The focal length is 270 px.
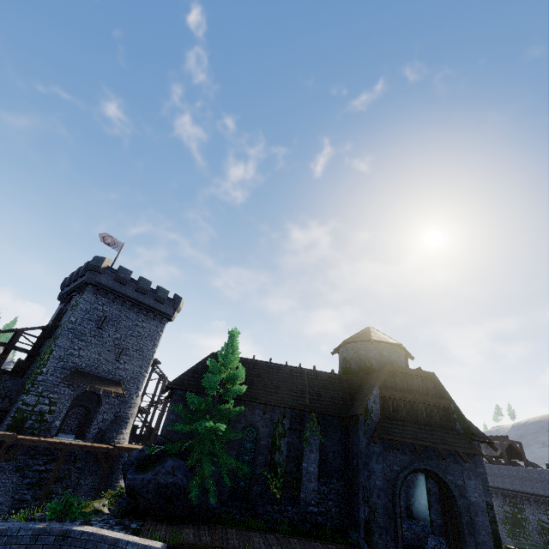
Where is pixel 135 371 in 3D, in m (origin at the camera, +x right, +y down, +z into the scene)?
(-15.57, 10.95, 30.86)

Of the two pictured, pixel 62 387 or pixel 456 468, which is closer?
pixel 456 468

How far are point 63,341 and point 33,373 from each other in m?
3.36

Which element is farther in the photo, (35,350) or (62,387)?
(35,350)

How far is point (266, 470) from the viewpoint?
53.9ft

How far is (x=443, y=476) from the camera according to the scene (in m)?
14.6

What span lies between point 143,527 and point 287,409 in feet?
31.6

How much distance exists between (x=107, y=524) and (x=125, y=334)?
22680 mm

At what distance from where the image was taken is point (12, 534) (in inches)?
299

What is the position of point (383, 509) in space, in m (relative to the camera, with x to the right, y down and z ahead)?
(5.50, 11.84, 13.80)

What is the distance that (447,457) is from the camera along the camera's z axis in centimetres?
1534

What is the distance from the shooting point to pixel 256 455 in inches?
666

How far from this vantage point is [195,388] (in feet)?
60.0

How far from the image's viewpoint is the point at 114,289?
101ft

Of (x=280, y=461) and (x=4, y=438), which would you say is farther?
(x=4, y=438)

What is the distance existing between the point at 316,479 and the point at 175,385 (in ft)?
34.3

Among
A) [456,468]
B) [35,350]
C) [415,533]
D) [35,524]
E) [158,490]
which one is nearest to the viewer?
[35,524]

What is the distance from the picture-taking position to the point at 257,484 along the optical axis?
16281mm

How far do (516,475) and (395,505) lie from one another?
3548 centimetres

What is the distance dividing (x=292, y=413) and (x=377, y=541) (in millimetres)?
7341

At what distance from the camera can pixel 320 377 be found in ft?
68.7

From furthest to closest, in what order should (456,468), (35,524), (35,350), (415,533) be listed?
(35,350)
(415,533)
(456,468)
(35,524)

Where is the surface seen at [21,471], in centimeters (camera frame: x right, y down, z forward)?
(-2020, 1574, 2195)
